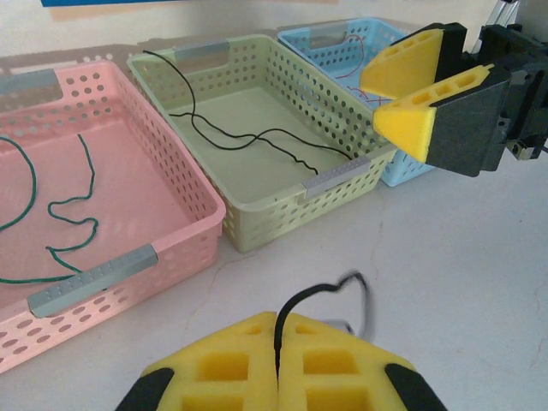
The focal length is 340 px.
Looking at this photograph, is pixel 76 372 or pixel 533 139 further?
pixel 76 372

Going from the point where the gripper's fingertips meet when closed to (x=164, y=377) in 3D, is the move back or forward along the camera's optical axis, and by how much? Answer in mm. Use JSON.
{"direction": "back", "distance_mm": 32}

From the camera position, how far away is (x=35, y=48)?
1.357 feet

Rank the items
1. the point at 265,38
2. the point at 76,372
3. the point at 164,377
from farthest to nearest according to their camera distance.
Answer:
the point at 265,38, the point at 76,372, the point at 164,377

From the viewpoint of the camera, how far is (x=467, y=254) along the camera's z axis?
0.365m

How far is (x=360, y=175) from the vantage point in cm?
36.2

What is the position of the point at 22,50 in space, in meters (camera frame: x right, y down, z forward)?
(-0.309, -0.189, 0.410)

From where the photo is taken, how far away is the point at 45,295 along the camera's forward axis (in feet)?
0.680

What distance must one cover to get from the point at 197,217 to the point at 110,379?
15.3 cm

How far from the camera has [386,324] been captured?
0.304 metres

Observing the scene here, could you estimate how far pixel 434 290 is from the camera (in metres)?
0.331

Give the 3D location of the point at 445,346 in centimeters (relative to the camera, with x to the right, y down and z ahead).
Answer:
(15.1, 12.5, 29.5)

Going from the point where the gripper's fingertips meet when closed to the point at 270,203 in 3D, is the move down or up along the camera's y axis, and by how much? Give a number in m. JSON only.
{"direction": "up", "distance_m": 0.036}

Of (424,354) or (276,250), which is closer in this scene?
(424,354)

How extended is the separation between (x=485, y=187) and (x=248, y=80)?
374 millimetres

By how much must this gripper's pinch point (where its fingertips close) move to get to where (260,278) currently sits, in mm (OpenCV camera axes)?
(-15, 36, 230)

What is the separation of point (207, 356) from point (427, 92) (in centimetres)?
17.9

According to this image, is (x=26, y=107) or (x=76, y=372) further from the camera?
(x=26, y=107)

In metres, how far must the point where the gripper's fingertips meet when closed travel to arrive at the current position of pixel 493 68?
0.177

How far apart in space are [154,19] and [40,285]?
0.356m

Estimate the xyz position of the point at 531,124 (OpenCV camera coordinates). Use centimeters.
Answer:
(14.2, -4.5, 18.5)

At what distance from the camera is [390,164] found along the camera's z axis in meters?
0.402

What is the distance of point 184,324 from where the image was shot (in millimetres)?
287

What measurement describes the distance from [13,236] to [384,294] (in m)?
0.364

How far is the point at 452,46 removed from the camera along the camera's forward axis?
9.25 inches

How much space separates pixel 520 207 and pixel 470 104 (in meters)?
0.330

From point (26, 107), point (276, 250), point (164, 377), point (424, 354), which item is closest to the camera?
point (164, 377)
